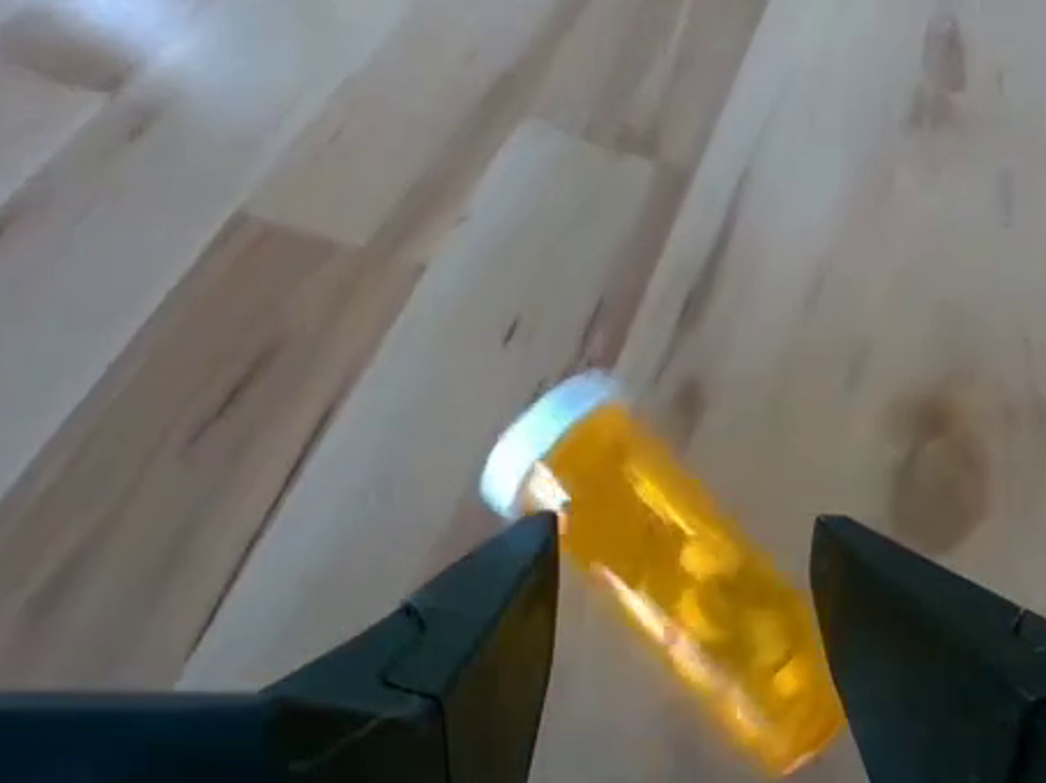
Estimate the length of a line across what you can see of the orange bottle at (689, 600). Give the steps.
Real span ~ 6.6 cm
Edges: (524, 409), (821, 752)
Span in pixels = sqrt((821 - 524)**2 + (752 - 409)**2) = 454 px
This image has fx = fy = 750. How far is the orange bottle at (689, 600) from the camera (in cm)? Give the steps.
Depth = focal length * real span / span in pixels = 750 * 6.6 / 454 = 10.9 cm
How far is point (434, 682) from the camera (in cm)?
6.0
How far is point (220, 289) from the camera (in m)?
0.15
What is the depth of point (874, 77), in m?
0.20
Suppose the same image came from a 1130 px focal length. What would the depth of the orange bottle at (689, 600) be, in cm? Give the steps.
Depth = focal length * real span / span in pixels = 1130 * 6.6 / 454 = 16.4 cm
